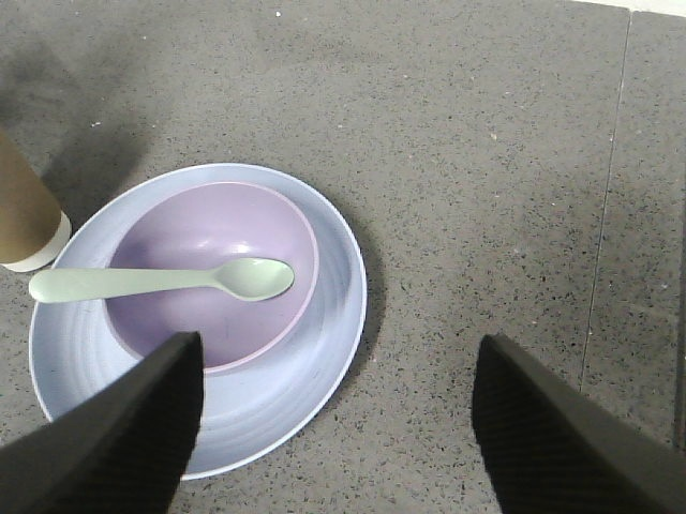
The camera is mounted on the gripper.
Measure how far the tabletop at pixel (606, 194) and the bowl at pixel (203, 262) are from each other. Roughly is fine.
Roughly 31 cm
Can you tell how far the tabletop at pixel (606, 194) is from the camera? Roughly is fine.
Roughly 40 cm
How far does point (415, 199) sit from point (594, 420)? Roughly is fine.
Roughly 34 cm
